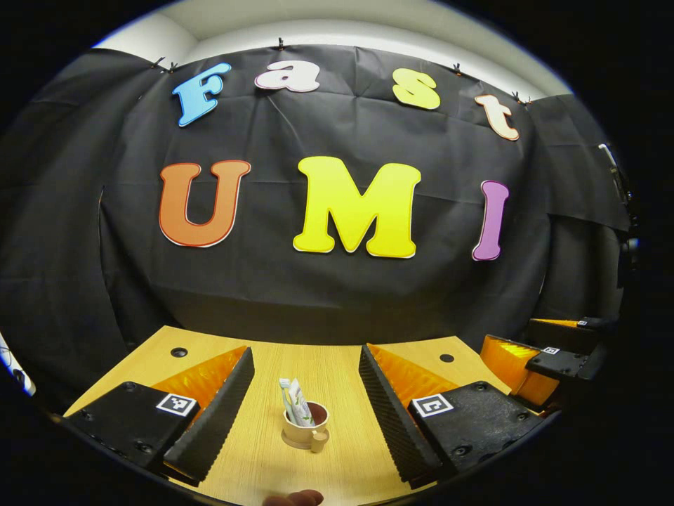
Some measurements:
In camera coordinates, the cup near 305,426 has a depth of 10.7 inches.
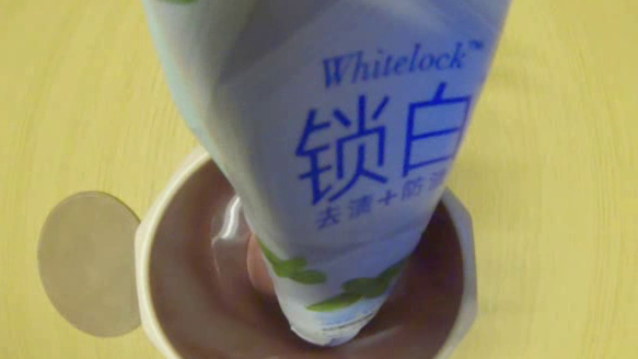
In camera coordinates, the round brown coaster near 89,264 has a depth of 7.0 inches.
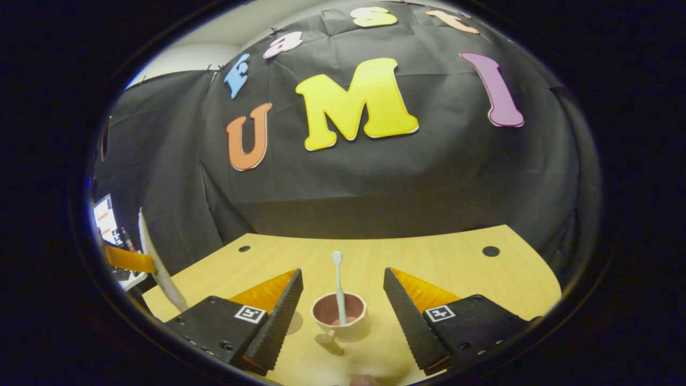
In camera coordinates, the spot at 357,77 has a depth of 16.2 inches.
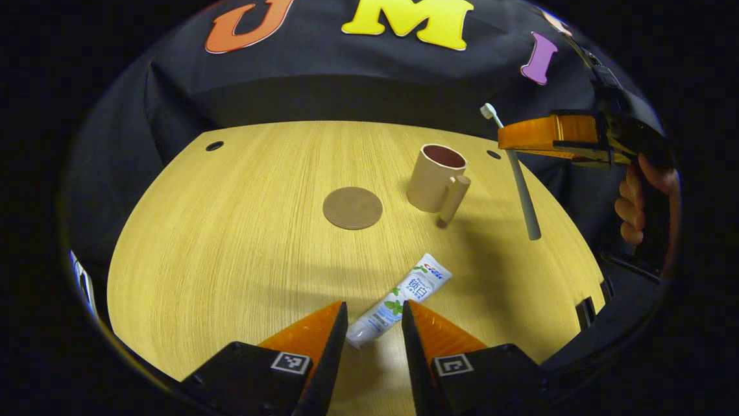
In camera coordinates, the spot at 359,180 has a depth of 16.2 inches.
